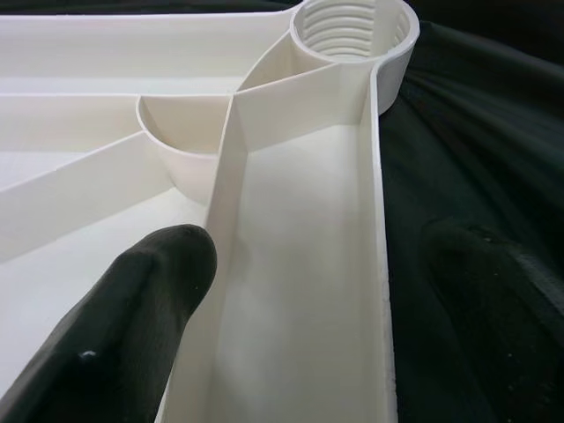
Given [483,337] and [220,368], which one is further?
[220,368]

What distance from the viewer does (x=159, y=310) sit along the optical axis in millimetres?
68

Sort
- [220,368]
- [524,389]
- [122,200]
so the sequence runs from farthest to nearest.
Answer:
1. [122,200]
2. [220,368]
3. [524,389]

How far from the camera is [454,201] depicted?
178 mm

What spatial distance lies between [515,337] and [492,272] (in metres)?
0.012

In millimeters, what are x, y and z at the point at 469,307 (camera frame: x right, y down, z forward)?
(38, 21, 76)

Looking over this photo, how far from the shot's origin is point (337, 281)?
5.78 inches

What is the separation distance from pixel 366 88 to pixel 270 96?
0.051 meters

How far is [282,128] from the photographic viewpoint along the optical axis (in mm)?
192

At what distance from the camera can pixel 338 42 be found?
0.234 meters

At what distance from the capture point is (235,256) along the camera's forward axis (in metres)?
0.158

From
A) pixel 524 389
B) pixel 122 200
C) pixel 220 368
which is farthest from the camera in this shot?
pixel 122 200

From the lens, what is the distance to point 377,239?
11.7cm

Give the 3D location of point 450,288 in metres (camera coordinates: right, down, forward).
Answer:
(0.038, 0.019, 0.085)

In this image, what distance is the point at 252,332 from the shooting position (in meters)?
0.141

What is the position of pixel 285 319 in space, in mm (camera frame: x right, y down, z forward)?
(-2, 44, 143)

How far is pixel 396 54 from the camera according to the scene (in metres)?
0.182

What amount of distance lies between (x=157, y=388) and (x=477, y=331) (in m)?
0.065

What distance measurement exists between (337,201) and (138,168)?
9.8 cm

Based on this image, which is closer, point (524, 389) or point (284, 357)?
point (524, 389)

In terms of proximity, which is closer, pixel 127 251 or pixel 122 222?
pixel 127 251

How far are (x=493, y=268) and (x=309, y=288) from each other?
0.089 meters
